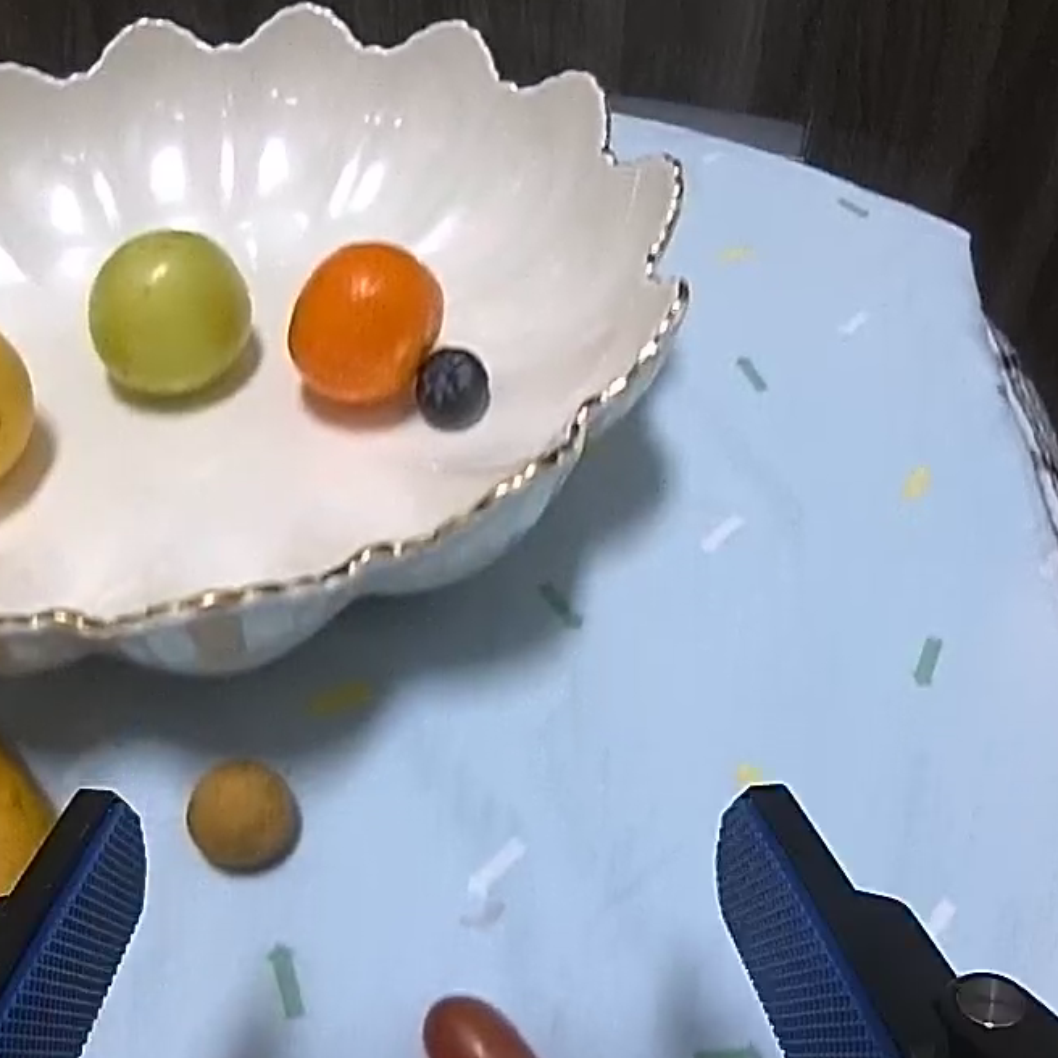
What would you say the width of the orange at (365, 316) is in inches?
~1.5 inches
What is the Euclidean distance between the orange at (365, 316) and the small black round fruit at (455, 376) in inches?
~1.2 inches
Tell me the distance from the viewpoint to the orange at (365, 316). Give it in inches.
~10.1 inches
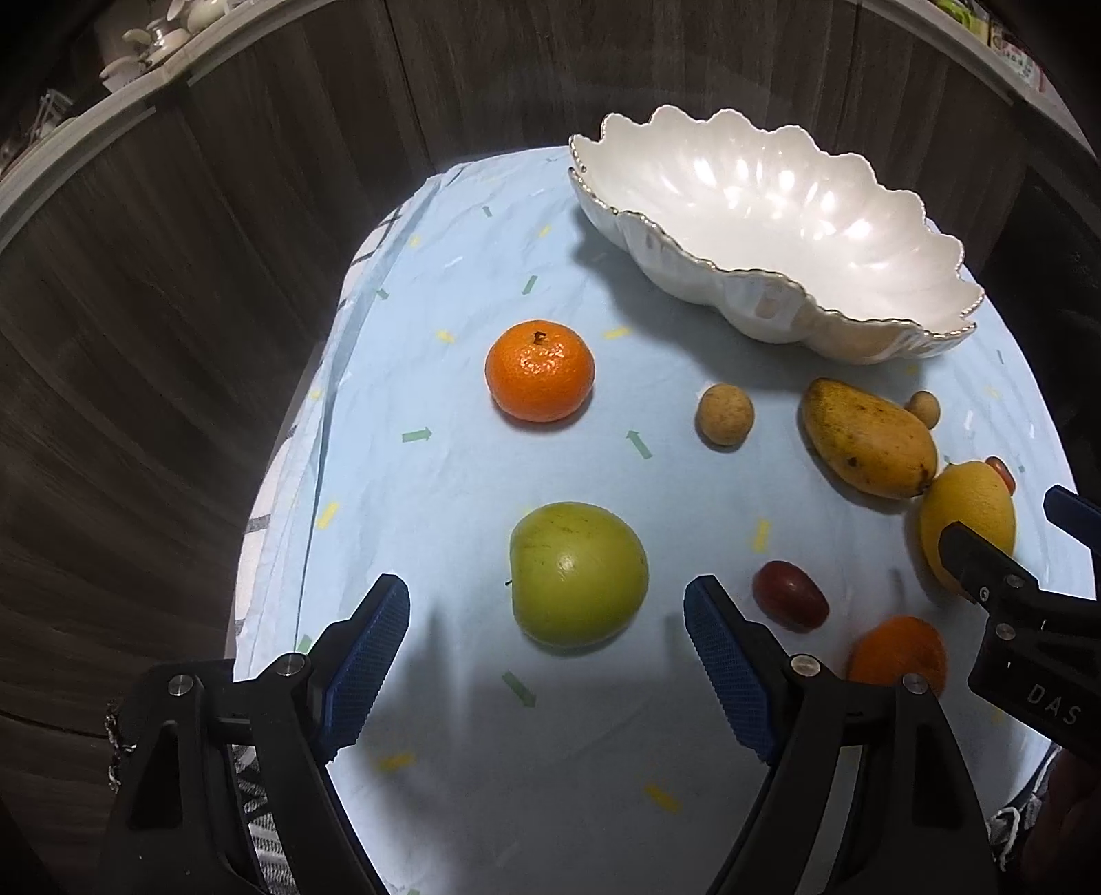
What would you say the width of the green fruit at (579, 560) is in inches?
~1.6 inches
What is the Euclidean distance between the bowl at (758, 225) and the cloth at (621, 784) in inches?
~13.8 inches
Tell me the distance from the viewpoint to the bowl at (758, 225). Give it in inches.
~9.9 inches
